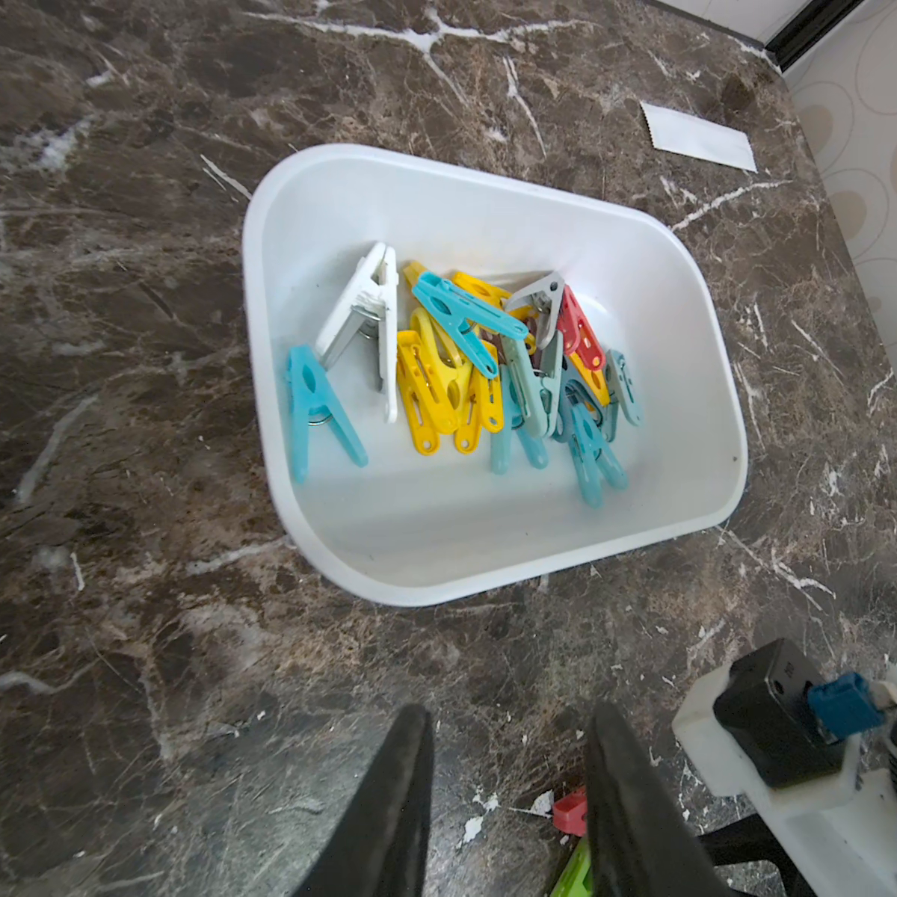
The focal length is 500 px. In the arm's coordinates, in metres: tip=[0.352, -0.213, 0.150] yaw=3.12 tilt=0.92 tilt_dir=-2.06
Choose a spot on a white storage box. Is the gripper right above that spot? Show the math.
White storage box: pixel (422, 531)
Going straight down, the gripper lands at: (339, 676)
Error right in the image ≈ 0.032 m
Error up in the image ≈ 0.059 m
Image right, in the arm's axes = (cos(yaw), sin(yaw)) = (cos(3.12), sin(3.12)) = (-1.000, 0.022)
Image up, in the arm's axes = (-sin(yaw), cos(yaw)) = (-0.022, -1.000)
Move = error right * image right + error up * image up = 0.032 * (-1.000, 0.022) + 0.059 * (-0.022, -1.000) = (-0.033, -0.058) m
Goal = tip + move = (0.352, -0.213) + (-0.033, -0.058) = (0.319, -0.271) m
Length of the move = sqrt((-0.033)^2 + (-0.058)^2) = 0.067 m
Lined up (within 0.02 m)? 0.067 >= 0.02, so no
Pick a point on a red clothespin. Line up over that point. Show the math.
Red clothespin: pixel (577, 331)
Going straight down, the gripper lands at: (339, 676)
Error right in the image ≈ 0.105 m
Error up in the image ≈ 0.164 m
Image right, in the arm's axes = (cos(yaw), sin(yaw)) = (cos(3.12), sin(3.12)) = (-1.000, 0.022)
Image up, in the arm's axes = (-sin(yaw), cos(yaw)) = (-0.022, -1.000)
Move = error right * image right + error up * image up = 0.105 * (-1.000, 0.022) + 0.164 * (-0.022, -1.000) = (-0.109, -0.162) m
Goal = tip + move = (0.352, -0.213) + (-0.109, -0.162) = (0.243, -0.375) m
Length of the move = sqrt((-0.109)^2 + (-0.162)^2) = 0.195 m
Lined up already (within 0.02 m)? 0.195 >= 0.02, so no
